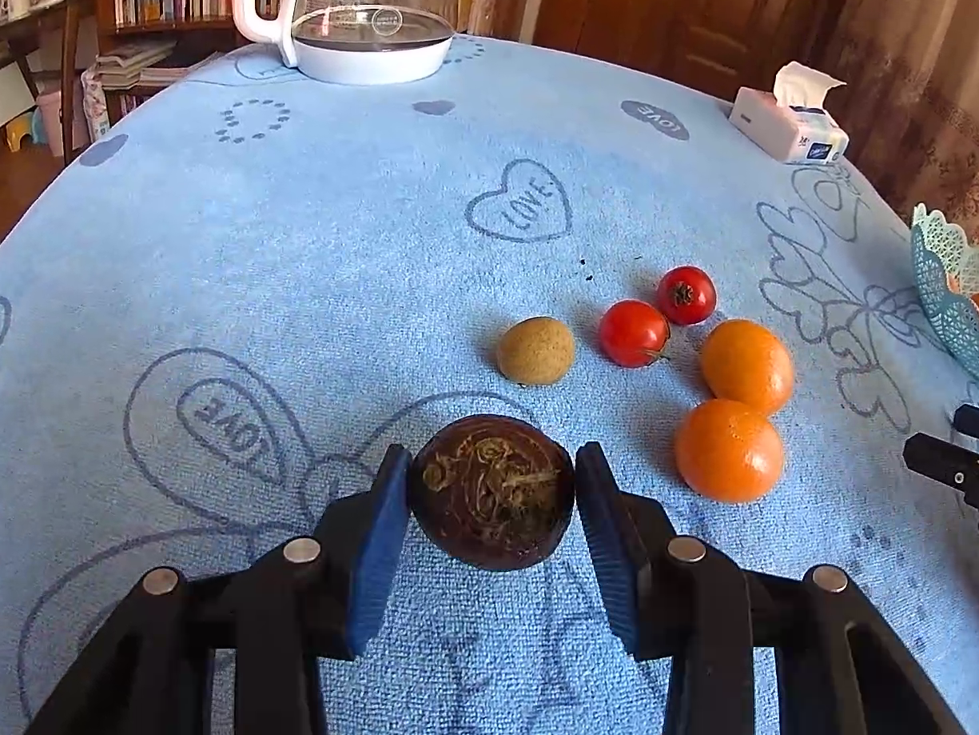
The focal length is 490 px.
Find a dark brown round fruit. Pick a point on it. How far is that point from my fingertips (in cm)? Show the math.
Where the fingertips would meet: at (493, 458), depth ≈ 13.1 cm
Dark brown round fruit: at (491, 486), depth ≈ 10.6 cm
Ahead = object depth - fingertip depth = 10.6 - 13.1 = -2.5 cm
Right of the fingertips ≈ 0.0 cm
Down from the fingertips ≈ 0.0 cm
Distance = sqrt(ahead^2 + right^2 + down^2) = sqrt((-2.5)^2 + 0.0^2 + 0.0^2) = 2.5 cm
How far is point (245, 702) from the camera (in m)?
0.042
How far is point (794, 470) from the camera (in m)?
0.178
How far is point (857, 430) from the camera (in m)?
0.198
